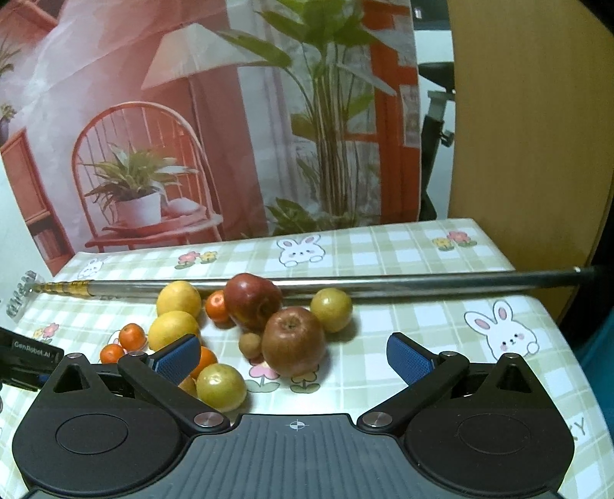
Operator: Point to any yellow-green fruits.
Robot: (331, 309)
